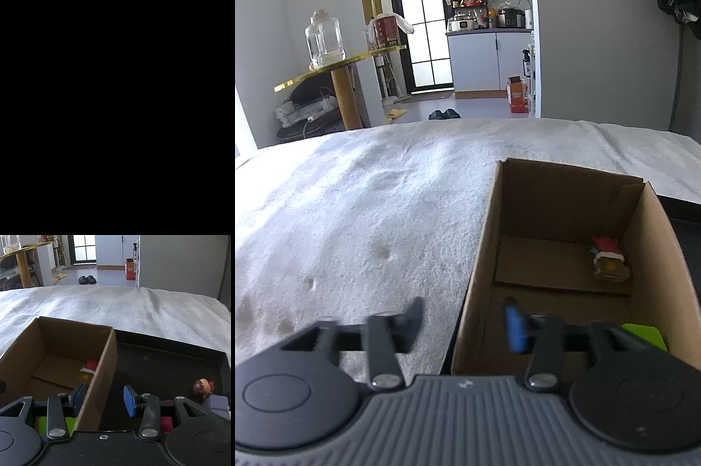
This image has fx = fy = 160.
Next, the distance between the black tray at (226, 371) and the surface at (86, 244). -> approx. 330.3cm
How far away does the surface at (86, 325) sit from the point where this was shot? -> approx. 24.5cm
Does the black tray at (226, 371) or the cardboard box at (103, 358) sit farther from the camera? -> the black tray
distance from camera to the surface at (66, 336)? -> approx. 26.8cm
